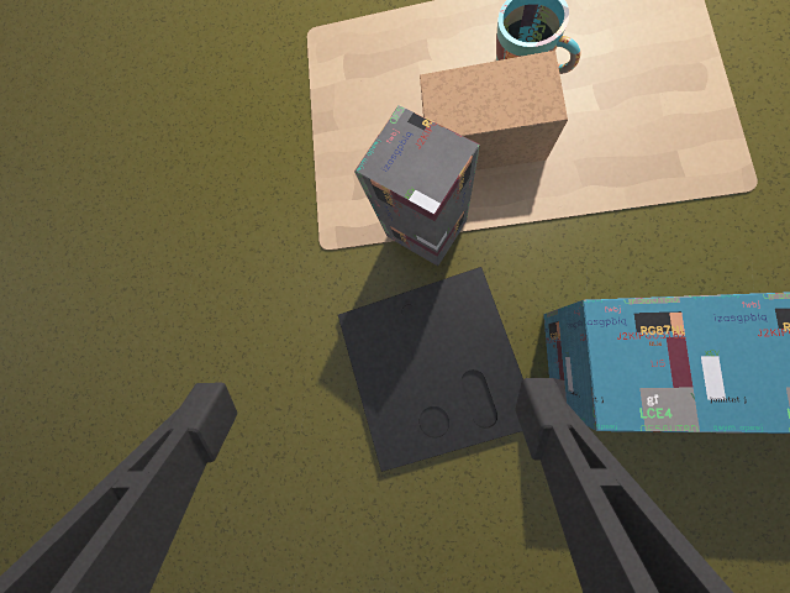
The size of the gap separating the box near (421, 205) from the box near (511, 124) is 1 inch.
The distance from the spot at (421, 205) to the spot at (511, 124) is 7 inches.
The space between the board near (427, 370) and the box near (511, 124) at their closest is 5 inches.
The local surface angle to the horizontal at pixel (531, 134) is 90 deg.
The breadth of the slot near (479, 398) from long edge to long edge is 1 inch.
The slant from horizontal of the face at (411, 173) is 0 deg.
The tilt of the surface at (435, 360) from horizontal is 0 deg.
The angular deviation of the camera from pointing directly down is 12 deg.
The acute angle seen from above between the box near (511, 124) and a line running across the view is 4 deg.
